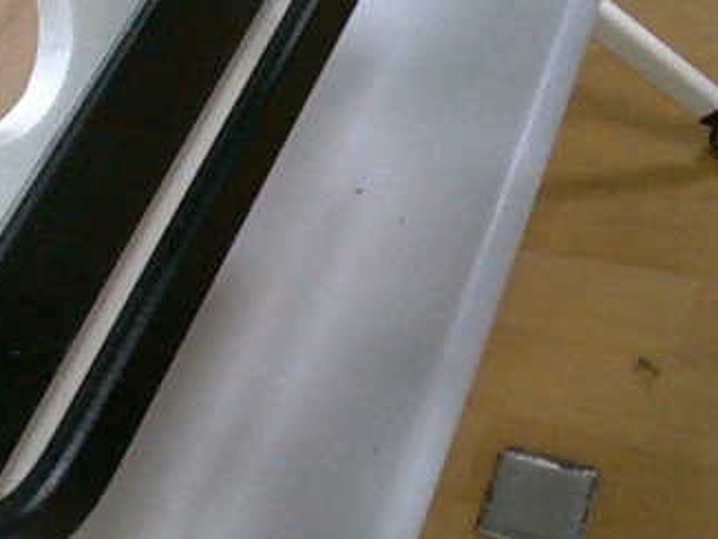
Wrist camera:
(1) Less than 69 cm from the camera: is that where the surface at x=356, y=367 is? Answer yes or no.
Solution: Yes
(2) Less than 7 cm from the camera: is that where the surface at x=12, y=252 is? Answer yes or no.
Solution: No
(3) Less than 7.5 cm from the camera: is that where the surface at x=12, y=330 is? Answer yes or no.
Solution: No
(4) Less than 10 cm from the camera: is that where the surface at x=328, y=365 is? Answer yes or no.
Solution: No
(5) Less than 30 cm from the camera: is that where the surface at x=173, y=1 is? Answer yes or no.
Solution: Yes
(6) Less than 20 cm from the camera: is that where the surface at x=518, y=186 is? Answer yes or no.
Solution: No
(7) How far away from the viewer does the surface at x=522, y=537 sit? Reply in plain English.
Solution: By my estimate, the surface at x=522, y=537 is 110.3 cm from the camera.
